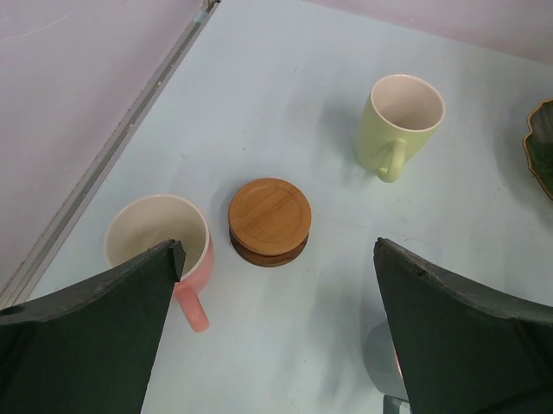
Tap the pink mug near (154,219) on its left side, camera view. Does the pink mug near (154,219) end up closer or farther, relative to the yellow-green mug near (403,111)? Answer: Closer
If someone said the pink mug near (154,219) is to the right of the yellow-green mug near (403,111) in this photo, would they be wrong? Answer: Yes
